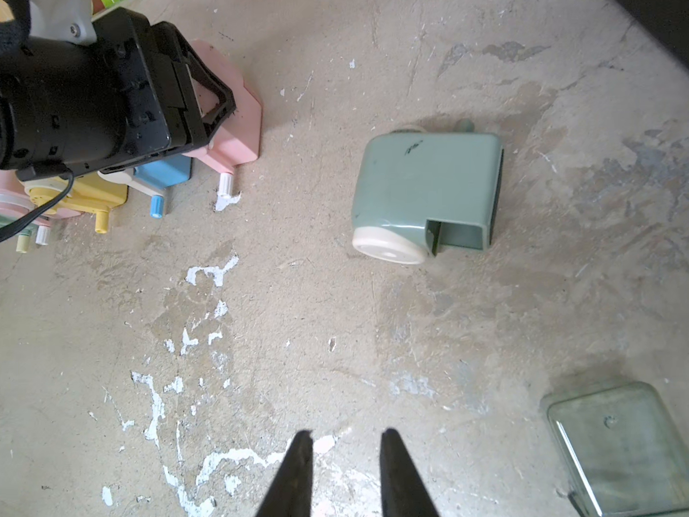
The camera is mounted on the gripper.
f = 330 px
The segment joining the pink sharpener near (x=232, y=122) and the green pencil sharpener near (x=426, y=194) has a length of 18 cm.
Measured point to point, the surface at (x=256, y=57) and the surface at (x=133, y=450) are 37 cm apart.
Of the pink sharpener near (x=232, y=122) and the green pencil sharpener near (x=426, y=194), the one nearer the lens is the green pencil sharpener.
The camera sees the surface at (x=634, y=24) at a depth of 21 cm.
In this image, the depth of the surface at (x=256, y=57) is roughly 34 cm.
